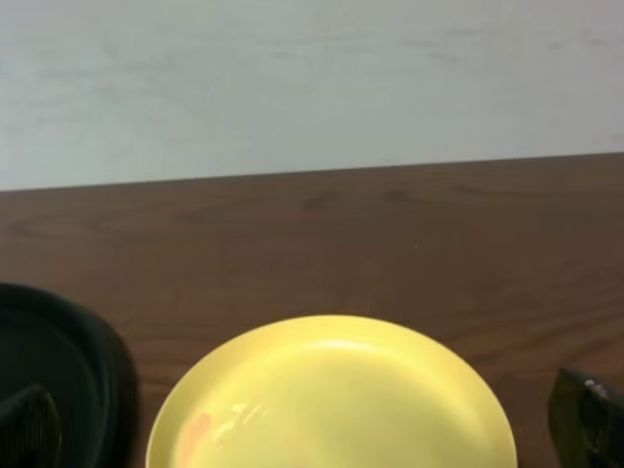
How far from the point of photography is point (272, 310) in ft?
1.281

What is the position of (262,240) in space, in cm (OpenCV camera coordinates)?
(-4.8, 0.6, 48.5)

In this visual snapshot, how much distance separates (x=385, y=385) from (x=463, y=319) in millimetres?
95

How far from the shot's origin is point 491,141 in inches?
23.89

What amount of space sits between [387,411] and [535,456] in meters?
0.081

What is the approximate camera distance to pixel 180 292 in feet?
1.373

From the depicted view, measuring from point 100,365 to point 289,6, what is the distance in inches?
15.76

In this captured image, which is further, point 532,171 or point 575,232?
point 532,171

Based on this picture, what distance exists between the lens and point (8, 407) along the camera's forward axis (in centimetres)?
8.3

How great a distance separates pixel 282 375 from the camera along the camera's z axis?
1.050ft

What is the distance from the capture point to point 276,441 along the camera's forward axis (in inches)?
11.06

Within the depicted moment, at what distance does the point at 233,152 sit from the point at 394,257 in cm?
25.9

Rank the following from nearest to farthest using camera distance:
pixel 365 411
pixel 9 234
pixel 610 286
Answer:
1. pixel 365 411
2. pixel 610 286
3. pixel 9 234

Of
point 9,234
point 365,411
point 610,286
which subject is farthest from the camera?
point 9,234

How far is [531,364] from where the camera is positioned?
1.083ft

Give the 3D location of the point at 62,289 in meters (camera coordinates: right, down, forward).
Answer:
(-0.221, 0.049, 0.428)

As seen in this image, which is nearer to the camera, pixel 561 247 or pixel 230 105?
pixel 561 247

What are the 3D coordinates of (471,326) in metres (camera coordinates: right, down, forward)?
(0.115, 0.067, 0.365)

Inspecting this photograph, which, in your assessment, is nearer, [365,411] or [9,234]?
[365,411]

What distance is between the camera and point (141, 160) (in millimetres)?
604

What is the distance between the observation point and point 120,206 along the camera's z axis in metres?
0.566

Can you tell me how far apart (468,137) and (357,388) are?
394 millimetres

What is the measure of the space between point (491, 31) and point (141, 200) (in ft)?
1.415
